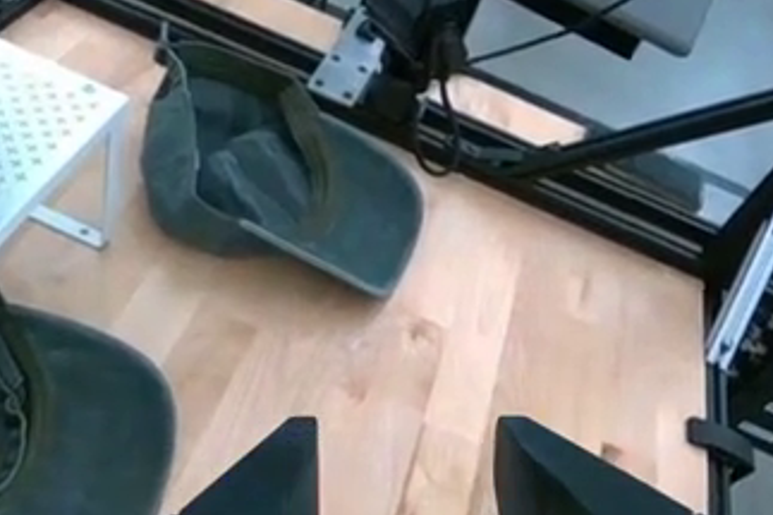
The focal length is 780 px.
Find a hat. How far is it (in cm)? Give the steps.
Location: (269, 180)
Endpoints: (146, 132), (422, 204)
Span in the image = √((422 − 146)² + (204 − 132)²) = 285 px
Physical span ≈ 24.0 cm
Depth = focal length × physical span ÷ span in the image = 780 × 24.0 ÷ 285 = 65.7 cm
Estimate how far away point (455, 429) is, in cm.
57.6
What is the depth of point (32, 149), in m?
0.450
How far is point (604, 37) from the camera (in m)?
1.023
